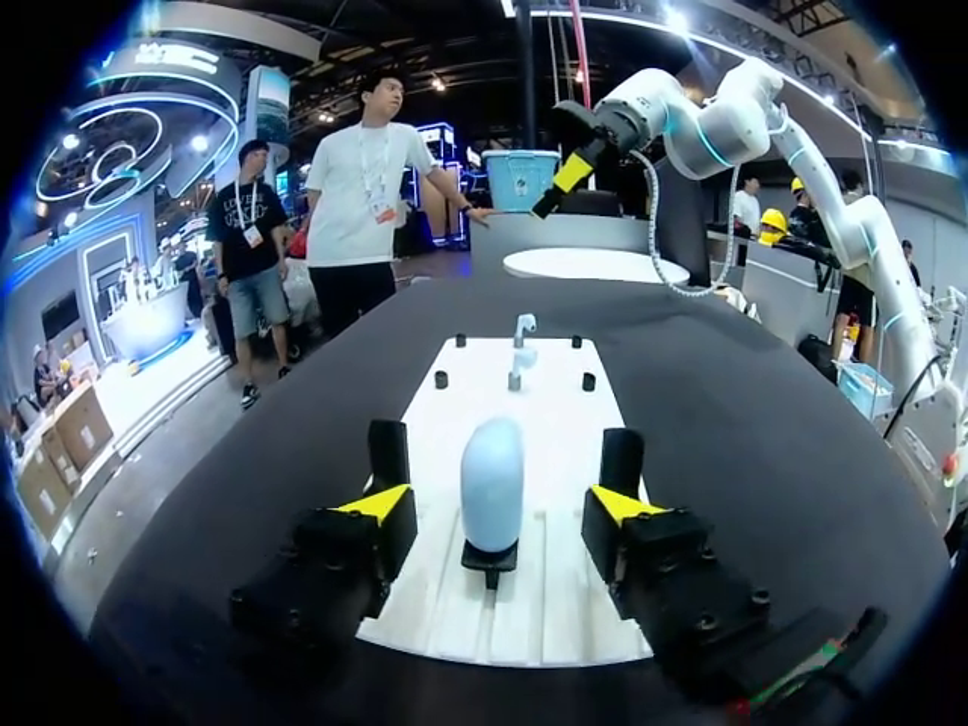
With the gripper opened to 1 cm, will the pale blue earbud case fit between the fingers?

No.

